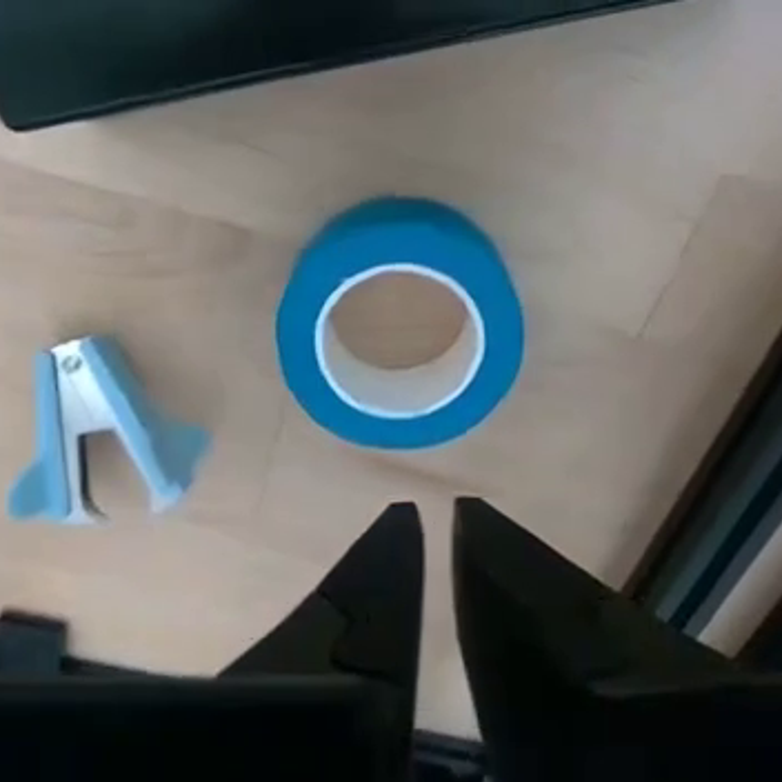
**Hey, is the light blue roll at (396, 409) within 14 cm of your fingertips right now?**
yep

